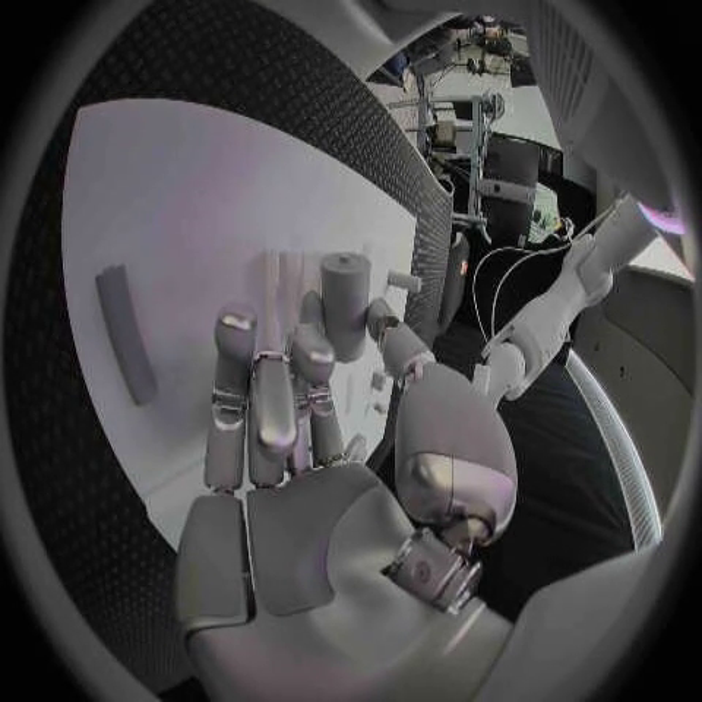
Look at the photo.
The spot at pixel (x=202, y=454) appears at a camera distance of 10.4 cm.
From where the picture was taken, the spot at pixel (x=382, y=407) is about 30.2 cm away.
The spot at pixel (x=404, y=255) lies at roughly 28.3 cm from the camera.
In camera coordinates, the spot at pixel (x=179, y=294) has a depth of 7.7 cm.
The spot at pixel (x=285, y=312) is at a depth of 13.3 cm.
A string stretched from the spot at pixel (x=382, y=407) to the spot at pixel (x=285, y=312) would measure 21.7 cm.
